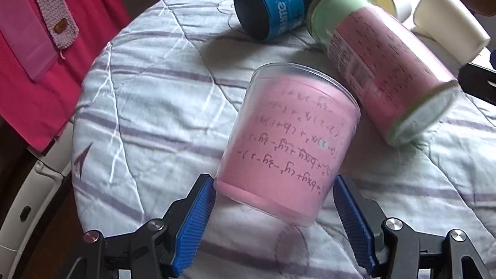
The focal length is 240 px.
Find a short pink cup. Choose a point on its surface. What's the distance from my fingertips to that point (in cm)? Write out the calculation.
Where the fingertips would meet: at (272, 178), depth: about 13.1 cm
Short pink cup: at (297, 120), depth: about 10.3 cm
Forward = object depth - fingertip depth = 10.3 - 13.1 = -2.8 cm
Right of the fingertips: about 1.1 cm
Down from the fingertips: about -3.4 cm
Total distance = sqrt(forward^2 + right^2 + down^2) = sqrt((-2.8)^2 + 1.1^2 + (-3.4)^2) = 4.5 cm
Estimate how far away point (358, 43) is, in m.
0.150
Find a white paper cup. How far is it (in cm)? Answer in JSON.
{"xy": [442, 16], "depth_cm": 19.5}
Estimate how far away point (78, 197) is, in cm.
13.6
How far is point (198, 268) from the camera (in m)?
0.113
